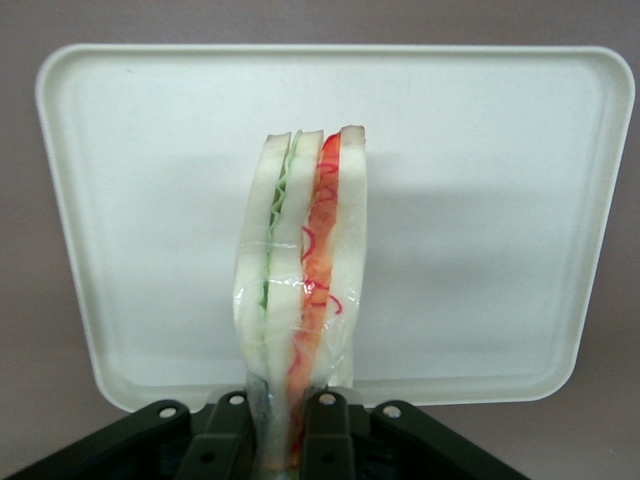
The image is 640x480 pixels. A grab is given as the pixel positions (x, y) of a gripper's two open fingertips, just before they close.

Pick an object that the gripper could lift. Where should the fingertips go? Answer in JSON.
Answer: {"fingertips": [[55, 287], [110, 277]]}

